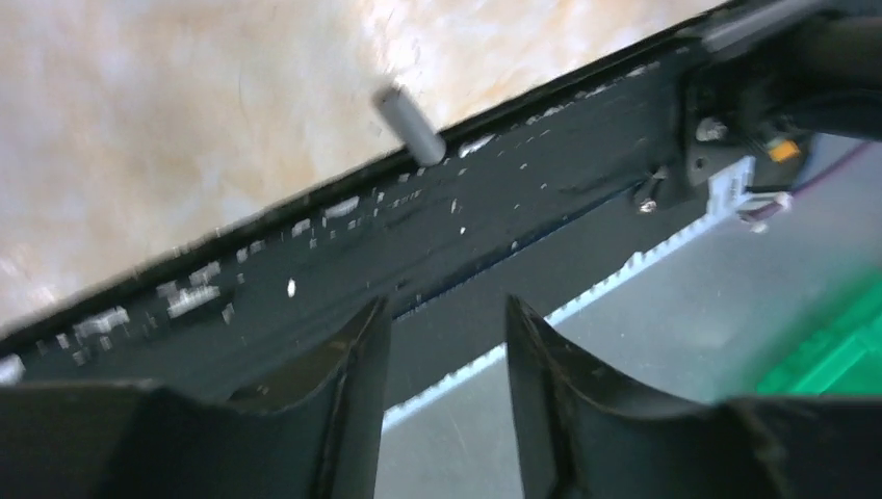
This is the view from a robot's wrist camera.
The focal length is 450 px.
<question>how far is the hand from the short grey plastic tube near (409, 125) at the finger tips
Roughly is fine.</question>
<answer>roughly 7 cm</answer>
